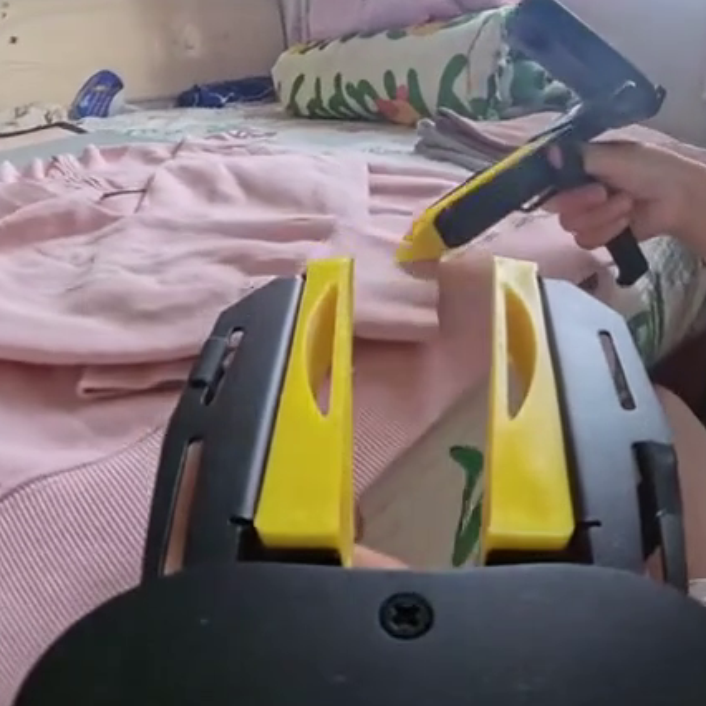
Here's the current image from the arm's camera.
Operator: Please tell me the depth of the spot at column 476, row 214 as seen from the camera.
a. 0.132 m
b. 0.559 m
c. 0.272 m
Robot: c
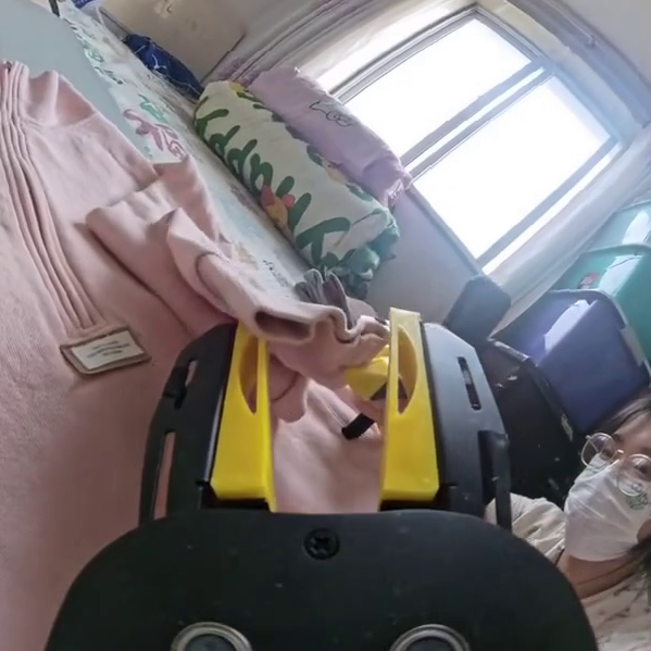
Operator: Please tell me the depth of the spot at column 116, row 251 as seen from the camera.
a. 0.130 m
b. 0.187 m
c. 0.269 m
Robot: b
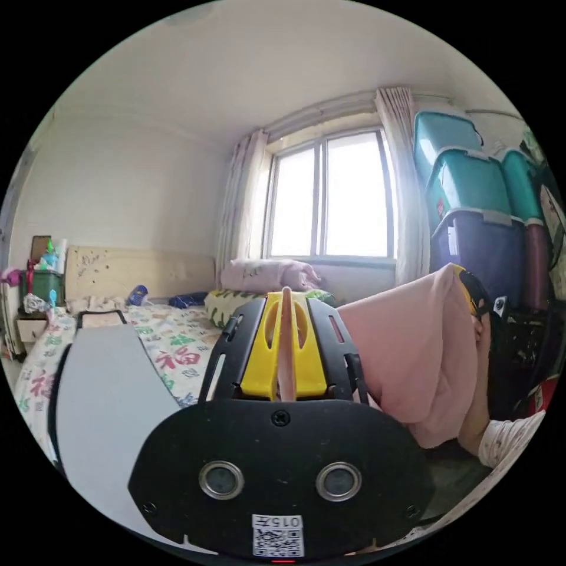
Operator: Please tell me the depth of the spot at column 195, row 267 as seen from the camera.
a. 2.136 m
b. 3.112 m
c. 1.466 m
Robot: a
